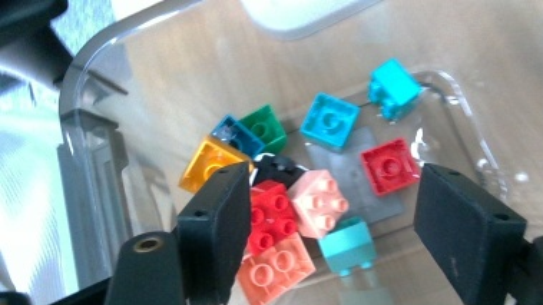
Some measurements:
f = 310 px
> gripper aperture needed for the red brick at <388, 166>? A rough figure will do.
around 0.03 m
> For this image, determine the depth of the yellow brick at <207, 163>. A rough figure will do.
around 0.18 m
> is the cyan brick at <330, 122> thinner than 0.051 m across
yes
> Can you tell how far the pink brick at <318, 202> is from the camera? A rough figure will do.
around 0.19 m
